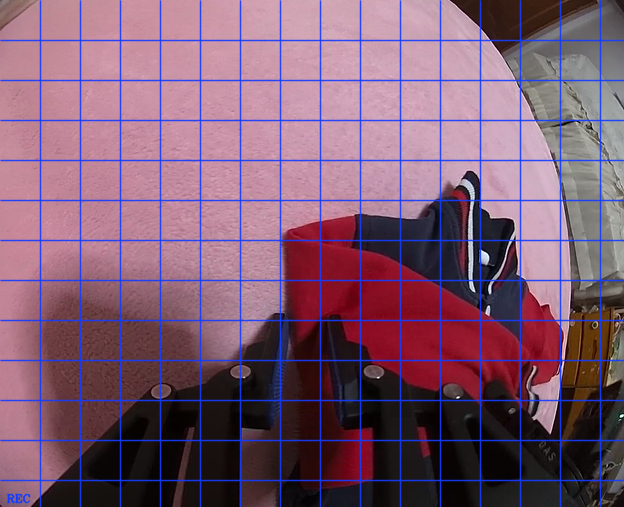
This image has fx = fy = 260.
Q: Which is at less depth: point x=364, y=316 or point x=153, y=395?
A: point x=153, y=395
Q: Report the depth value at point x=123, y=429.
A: about 0.052 metres
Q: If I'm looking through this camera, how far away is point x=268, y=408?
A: about 0.076 metres
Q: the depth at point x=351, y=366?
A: about 0.080 metres
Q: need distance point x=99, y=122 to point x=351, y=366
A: about 0.170 metres
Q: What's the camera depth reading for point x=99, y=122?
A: about 0.096 metres
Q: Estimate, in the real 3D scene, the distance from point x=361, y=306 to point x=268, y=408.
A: about 0.081 metres
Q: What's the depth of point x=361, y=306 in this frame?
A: about 0.141 metres
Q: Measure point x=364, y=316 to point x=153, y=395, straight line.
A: about 0.113 metres
